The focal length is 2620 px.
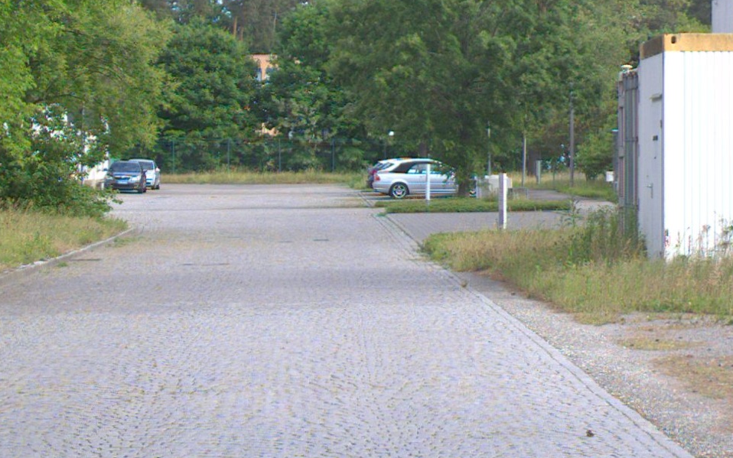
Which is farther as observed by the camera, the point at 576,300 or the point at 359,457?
the point at 576,300

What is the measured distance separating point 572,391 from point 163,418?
123 inches

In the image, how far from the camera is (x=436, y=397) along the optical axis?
53.6 feet

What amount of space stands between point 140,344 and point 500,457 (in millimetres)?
8646

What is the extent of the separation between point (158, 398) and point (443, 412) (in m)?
2.07

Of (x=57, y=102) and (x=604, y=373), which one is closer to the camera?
(x=604, y=373)

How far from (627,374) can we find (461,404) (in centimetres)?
248

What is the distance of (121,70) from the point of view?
55719mm

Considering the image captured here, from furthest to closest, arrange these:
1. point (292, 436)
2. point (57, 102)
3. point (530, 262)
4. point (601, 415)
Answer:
point (57, 102) → point (530, 262) → point (601, 415) → point (292, 436)

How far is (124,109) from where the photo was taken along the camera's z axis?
57325 mm

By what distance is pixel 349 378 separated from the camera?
17.9 meters

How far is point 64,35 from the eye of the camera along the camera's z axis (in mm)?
46723

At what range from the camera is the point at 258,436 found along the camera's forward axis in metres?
14.1

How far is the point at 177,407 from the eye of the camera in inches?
622

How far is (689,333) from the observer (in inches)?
869

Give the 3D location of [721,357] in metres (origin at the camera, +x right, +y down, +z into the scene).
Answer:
(2.64, 0.95, 19.50)

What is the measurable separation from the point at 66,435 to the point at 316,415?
5.58 ft

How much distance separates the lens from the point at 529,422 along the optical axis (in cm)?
1483

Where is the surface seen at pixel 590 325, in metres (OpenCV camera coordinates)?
(2.01, 0.86, 23.50)

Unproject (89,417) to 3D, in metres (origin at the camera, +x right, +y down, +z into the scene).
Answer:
(-1.62, 1.09, 15.29)

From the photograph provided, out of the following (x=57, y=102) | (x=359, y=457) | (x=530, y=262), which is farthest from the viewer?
(x=57, y=102)

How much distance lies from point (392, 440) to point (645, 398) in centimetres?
292
